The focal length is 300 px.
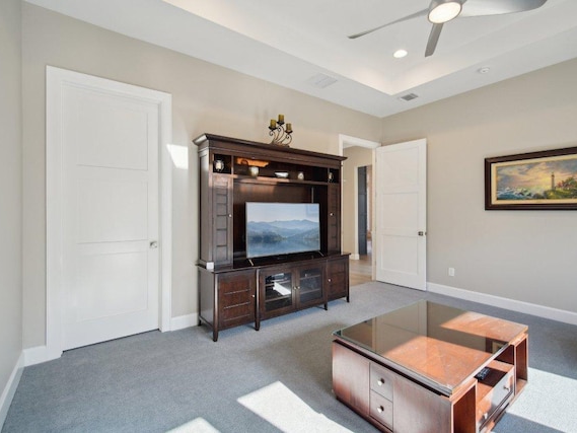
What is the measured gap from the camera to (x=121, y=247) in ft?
9.79

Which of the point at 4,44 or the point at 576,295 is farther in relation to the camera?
the point at 576,295

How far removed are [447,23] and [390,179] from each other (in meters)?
2.38

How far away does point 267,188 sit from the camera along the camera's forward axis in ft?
12.5

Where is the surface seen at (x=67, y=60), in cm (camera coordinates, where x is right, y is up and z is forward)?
(-192, 136, 268)

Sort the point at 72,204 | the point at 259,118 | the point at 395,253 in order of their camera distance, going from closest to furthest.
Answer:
the point at 72,204, the point at 259,118, the point at 395,253

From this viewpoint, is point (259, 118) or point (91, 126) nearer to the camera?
point (91, 126)

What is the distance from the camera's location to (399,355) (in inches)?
64.0

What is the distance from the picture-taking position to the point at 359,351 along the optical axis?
1.77 metres

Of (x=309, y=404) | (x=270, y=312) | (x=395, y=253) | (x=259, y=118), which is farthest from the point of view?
(x=395, y=253)

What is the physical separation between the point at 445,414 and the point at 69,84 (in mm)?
3640

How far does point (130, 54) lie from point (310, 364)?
10.9ft

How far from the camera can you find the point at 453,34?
3.22 m

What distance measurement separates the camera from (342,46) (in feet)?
11.5

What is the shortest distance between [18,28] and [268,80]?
7.73 ft

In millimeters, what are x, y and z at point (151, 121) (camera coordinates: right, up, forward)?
(-1402, 982, 3124)

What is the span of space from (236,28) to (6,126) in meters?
1.98

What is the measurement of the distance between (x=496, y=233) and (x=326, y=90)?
9.88 ft

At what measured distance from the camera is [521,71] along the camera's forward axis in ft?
11.3

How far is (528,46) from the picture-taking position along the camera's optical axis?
2.94 m

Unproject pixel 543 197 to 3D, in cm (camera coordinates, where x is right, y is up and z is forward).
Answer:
(303, 23, 336)

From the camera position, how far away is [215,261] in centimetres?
309

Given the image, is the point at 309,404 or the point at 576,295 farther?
the point at 576,295
